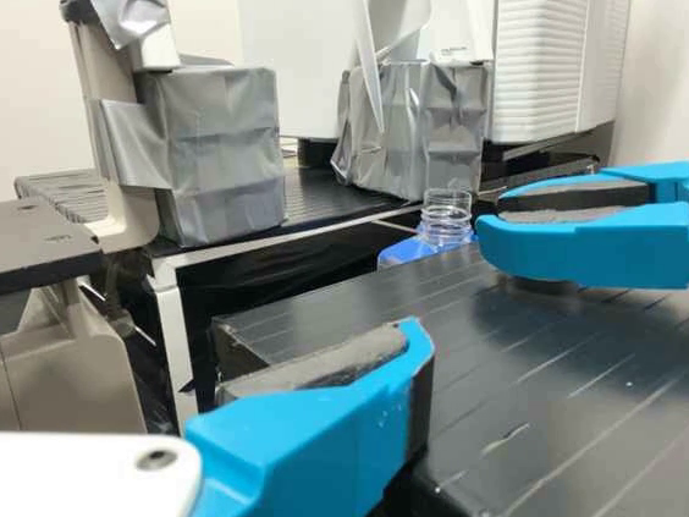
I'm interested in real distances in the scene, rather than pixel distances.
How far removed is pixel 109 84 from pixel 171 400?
0.21 m

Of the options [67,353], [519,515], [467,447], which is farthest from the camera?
[67,353]

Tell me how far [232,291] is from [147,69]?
15.9cm

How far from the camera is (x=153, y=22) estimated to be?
29.4 centimetres

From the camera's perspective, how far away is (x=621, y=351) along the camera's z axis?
0.20 m

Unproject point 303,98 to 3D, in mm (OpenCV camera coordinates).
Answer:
(-46, -182, 612)

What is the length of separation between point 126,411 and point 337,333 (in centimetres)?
18.9

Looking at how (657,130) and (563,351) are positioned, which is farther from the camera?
(657,130)

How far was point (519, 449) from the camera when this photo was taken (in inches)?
5.75

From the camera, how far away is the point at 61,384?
0.31 m

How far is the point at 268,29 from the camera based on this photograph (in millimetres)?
626

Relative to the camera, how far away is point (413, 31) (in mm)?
473

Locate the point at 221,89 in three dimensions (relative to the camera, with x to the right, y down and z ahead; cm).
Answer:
(-7.7, -10.6, 34.0)

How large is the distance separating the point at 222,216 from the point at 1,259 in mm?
126

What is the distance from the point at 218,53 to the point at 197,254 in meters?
0.80

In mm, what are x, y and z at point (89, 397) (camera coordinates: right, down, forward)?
(-152, 83, 323)

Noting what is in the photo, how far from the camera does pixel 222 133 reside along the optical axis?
345mm

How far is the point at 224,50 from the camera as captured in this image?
3.408 ft

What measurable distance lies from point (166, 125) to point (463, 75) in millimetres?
247

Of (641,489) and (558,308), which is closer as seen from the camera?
(641,489)

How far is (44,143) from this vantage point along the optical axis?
2.965 feet

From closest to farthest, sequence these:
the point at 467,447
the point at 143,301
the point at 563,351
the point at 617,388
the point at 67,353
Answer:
the point at 467,447, the point at 617,388, the point at 563,351, the point at 67,353, the point at 143,301

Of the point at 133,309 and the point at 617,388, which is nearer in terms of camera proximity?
the point at 617,388
